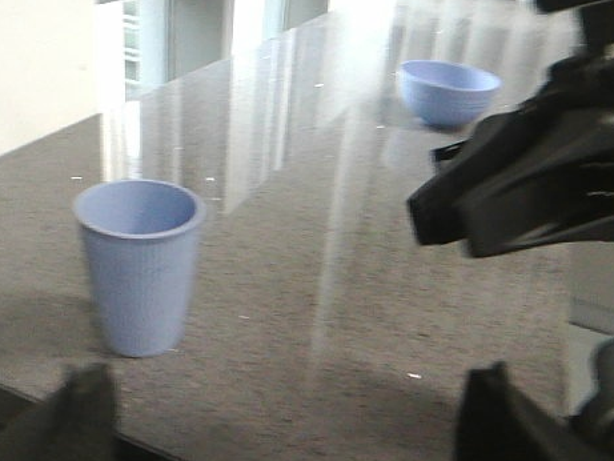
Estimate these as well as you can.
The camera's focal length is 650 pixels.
Between point <203, 52> and the blue bowl at <448, 91>, how far is it, in cm? Digits only.
Answer:
106.0
How far back from the lens is the blue bowl at <448, 91>, in cm? Digits only.
Answer:
93.5
So how far away from us is point <71, 124> in this picture, in cm? Digits only.
Answer:
81.9
Depth of point <120, 253> from the viewer, in cm? Digits only.
Answer:
41.4
Guess how far point <272, 321> is from the lens. (Unit: cm) Digits only.
Answer:
52.6
How distant is point <68, 285> from point <272, 321>, in cm? Digits only.
Answer:
16.9
how far between point <374, 201> and point <224, 177>
(Unit: cm) Digits only.
Answer:
17.4
Find the depth of point <374, 201>. (Unit: cm) Digits only.
Answer:
74.4
